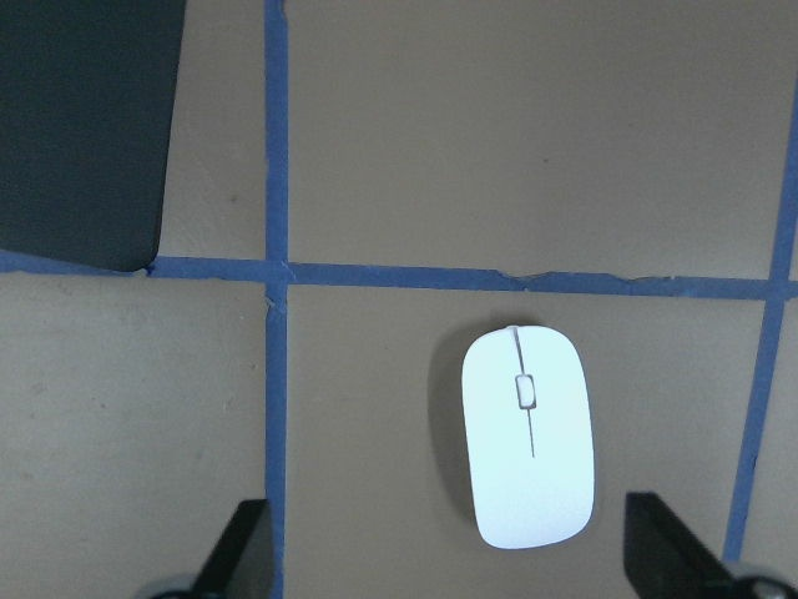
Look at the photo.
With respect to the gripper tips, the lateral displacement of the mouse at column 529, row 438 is 45 mm to the right.
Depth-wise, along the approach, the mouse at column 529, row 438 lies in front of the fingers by 99 mm.
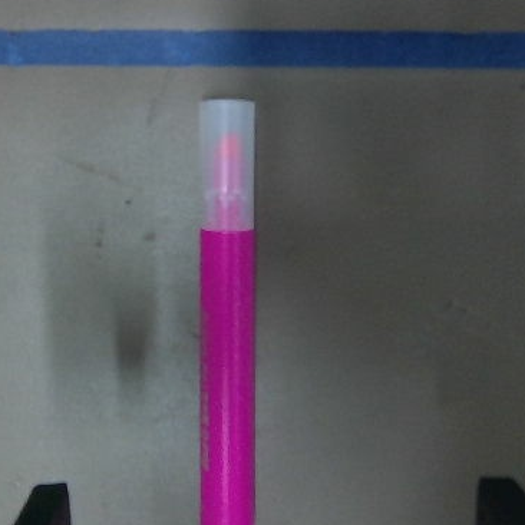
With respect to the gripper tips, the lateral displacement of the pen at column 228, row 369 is 10 mm to the left.
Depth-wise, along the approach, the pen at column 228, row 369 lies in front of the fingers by 22 mm.
